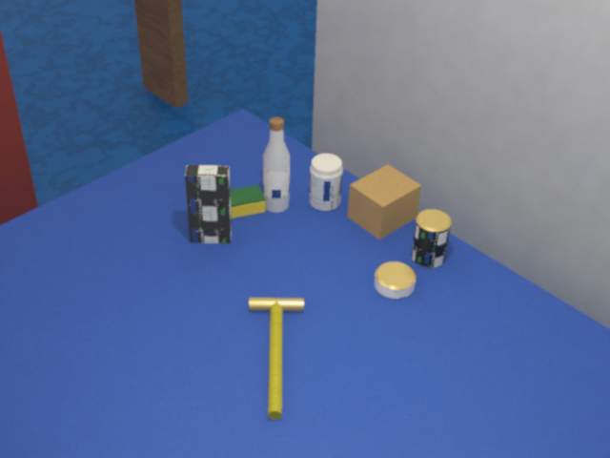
What is the distance between the camera and the box at pixel <383, 201> in feet? -> Looks like 6.4 feet.
What is the distance between the camera and the can at pixel <395, 280> in feet? -> I'd estimate 6.0 feet.
What's the camera's distance to the jar at pixel <325, 182> in feet? -> Roughly 6.6 feet from the viewpoint.
What distance is the sponge at pixel <247, 201> from the camera at in feet? -> That's 6.6 feet.
